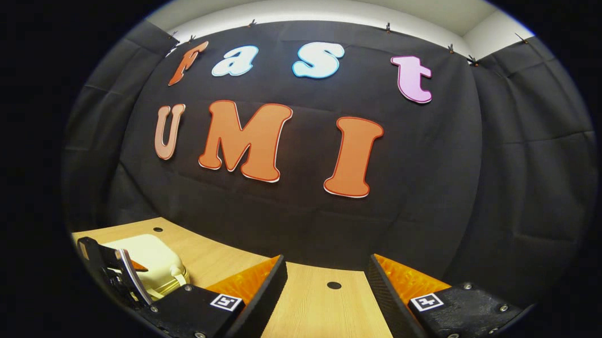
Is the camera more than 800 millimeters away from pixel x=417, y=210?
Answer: No
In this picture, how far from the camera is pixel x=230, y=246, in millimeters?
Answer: 691 millimeters
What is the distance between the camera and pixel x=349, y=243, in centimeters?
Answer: 59.8 centimeters
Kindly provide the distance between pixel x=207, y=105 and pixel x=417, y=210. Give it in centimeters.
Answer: 96.2 centimeters
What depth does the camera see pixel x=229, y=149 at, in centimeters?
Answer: 64.9 centimeters
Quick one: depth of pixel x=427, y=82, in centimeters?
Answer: 52.1 centimeters
